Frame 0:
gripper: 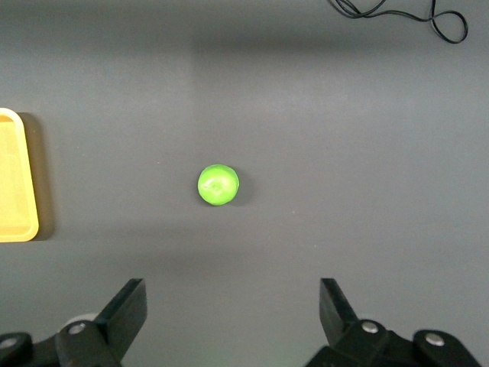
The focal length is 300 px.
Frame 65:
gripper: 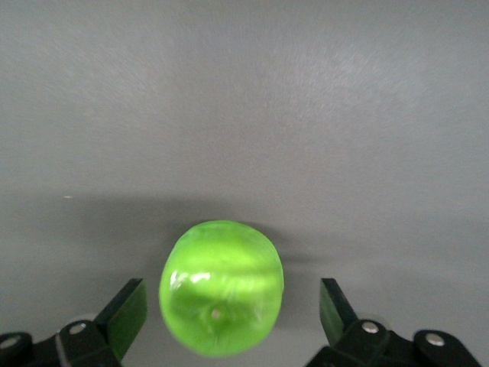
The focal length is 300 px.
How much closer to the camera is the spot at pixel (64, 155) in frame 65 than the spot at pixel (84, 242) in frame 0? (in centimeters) 40.9 cm
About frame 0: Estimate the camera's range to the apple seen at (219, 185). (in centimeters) around 54.0 cm
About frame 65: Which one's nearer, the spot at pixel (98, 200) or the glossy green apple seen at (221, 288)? the glossy green apple seen at (221, 288)
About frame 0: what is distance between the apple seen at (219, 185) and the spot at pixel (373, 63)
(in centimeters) around 37.8 cm
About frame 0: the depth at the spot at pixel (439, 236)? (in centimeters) around 61.6 cm
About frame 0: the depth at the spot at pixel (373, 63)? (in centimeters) around 56.5 cm
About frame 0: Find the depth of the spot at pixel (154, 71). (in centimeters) around 57.2 cm
